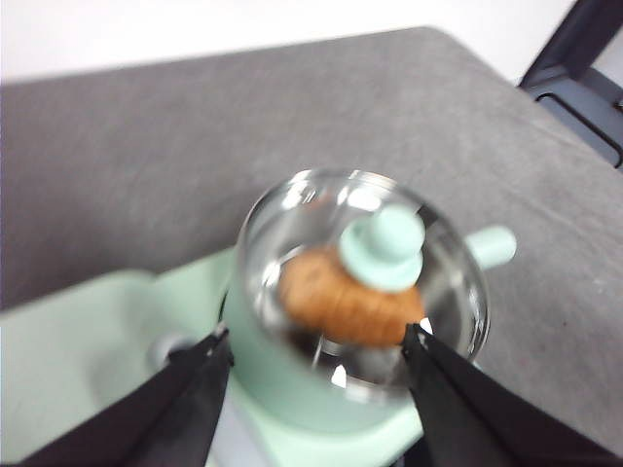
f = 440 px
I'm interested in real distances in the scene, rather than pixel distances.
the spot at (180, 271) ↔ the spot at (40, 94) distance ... 29.4 centimeters
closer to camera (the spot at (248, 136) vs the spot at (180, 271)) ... The spot at (180, 271)
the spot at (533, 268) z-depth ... 52.8 centimeters
